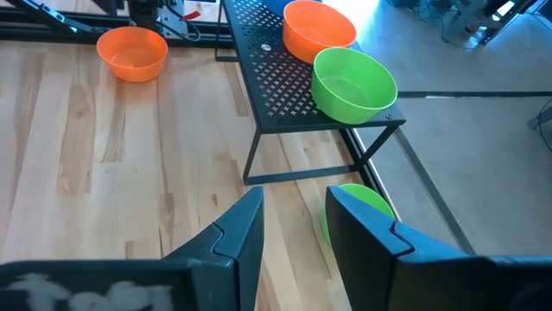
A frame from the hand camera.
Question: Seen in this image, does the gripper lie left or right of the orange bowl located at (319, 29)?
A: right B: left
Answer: B

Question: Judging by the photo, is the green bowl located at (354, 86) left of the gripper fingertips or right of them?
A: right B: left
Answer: A

